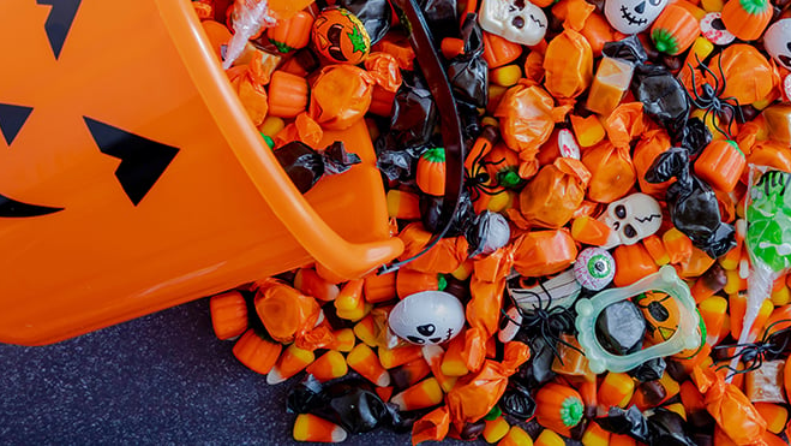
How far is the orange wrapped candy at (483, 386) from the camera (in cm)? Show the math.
Edge pixels: (451, 414), (529, 353)
True size ~ 4.1 cm
Size in pixels = sqrt((529 - 451)**2 + (414 - 353)**2) = 99 px
Focal length ~ 1360 px
Distance = focal length * true size / size in pixels = 1360 * 4.1 / 99 = 56.3 cm
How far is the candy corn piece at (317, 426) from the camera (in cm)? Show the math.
Edge pixels: (292, 430), (347, 433)
True size ~ 2.3 cm
Size in pixels = sqrt((347 - 292)**2 + (433 - 430)**2) = 55 px
Distance = focal length * true size / size in pixels = 1360 * 2.3 / 55 = 56.9 cm
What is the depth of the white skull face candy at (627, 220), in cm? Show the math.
Edge pixels: (599, 219), (660, 206)
True size ~ 2.6 cm
Size in pixels = sqrt((660 - 599)**2 + (219 - 206)**2) = 62 px
Distance = focal length * true size / size in pixels = 1360 * 2.6 / 62 = 57.0 cm
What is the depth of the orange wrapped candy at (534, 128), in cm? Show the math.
Edge pixels: (563, 105), (524, 178)
True size ~ 3.5 cm
Size in pixels = sqrt((563 - 524)**2 + (178 - 105)**2) = 83 px
Distance = focal length * true size / size in pixels = 1360 * 3.5 / 83 = 57.3 cm
